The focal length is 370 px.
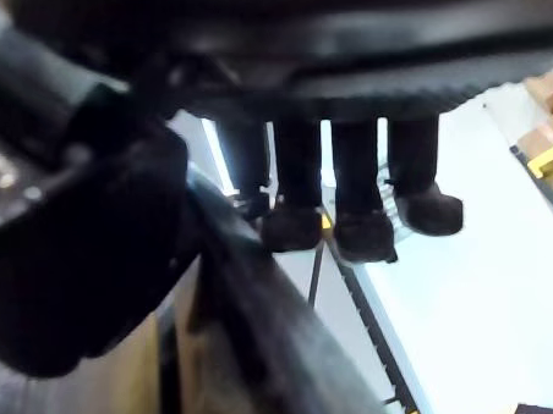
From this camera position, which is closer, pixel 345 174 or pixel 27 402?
pixel 27 402

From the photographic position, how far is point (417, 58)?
5.3cm

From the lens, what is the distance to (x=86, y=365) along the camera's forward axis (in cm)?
7.0

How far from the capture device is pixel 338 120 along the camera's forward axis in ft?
0.268

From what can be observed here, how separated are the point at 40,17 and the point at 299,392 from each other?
63mm

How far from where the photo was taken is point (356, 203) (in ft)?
0.392

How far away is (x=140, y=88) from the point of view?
5.7 cm

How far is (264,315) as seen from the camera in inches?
2.39

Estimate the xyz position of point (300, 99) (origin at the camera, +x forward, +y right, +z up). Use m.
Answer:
(0.068, 0.005, 0.020)

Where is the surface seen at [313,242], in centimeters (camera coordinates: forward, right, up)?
(11.2, 1.2, -1.1)

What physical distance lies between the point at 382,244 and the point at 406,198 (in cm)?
1.9

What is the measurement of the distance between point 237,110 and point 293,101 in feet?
0.037

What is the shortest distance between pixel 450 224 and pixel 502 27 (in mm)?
80

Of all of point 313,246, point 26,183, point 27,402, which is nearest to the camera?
point 26,183

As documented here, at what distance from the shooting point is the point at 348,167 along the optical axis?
0.116 m

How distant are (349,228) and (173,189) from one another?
2.68 inches

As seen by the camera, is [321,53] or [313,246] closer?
[321,53]

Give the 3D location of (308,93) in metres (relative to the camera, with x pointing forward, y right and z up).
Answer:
(0.062, 0.006, 0.019)

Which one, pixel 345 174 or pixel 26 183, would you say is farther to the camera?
pixel 345 174

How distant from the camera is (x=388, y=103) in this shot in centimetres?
7.2

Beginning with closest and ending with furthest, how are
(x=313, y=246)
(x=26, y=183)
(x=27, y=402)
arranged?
(x=26, y=183), (x=27, y=402), (x=313, y=246)

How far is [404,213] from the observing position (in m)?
0.124
